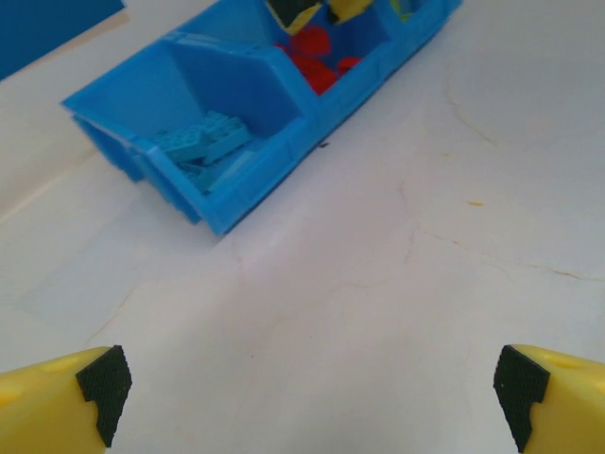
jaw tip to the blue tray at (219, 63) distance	38.4 cm.
